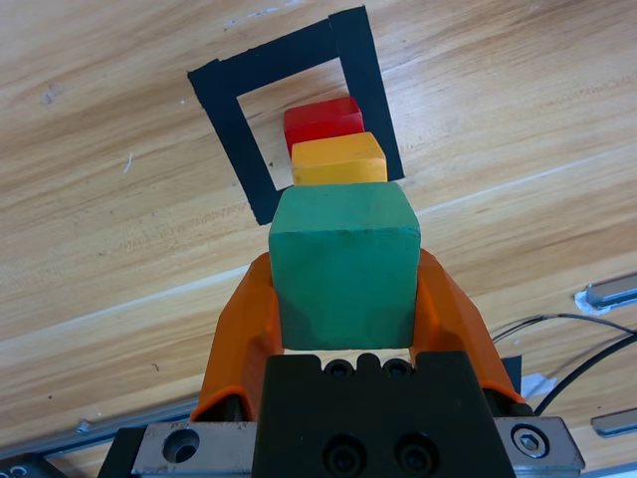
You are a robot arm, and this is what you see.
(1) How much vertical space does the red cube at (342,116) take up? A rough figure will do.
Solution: 0.04 m
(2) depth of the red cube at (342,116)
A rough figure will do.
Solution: 0.20 m
